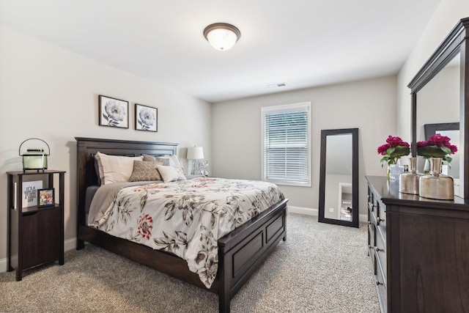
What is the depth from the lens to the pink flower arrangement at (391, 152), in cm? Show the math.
Edge pixels: (376, 150), (410, 150)
Actual span across the line of sight: about 29.4 cm
Apparent span = 410 - 376 = 34 px
Focal length: about 220 px
Distance = focal length * actual span / apparent span = 220 * 29.4 / 34 = 190.2 cm
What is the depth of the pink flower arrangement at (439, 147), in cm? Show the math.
Edge pixels: (416, 142), (457, 152)
Actual span across the line of sight: about 27.3 cm
Apparent span = sqrt((457 - 416)^2 + (152 - 142)^2) = 42 px
Distance = focal length * actual span / apparent span = 220 * 27.3 / 42 = 143.0 cm
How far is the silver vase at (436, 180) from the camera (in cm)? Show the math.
Edge pixels: (436, 157), (436, 199)
Actual span across the line of sight: about 22.0 cm
Apparent span = 199 - 157 = 42 px
Distance = focal length * actual span / apparent span = 220 * 22.0 / 42 = 115.2 cm
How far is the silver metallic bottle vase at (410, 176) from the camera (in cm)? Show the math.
Edge pixels: (411, 157), (408, 194)
Actual span across the line of sight: about 22.9 cm
Apparent span = sqrt((411 - 408)^2 + (194 - 157)^2) = 37 px
Distance = focal length * actual span / apparent span = 220 * 22.9 / 37 = 136.2 cm
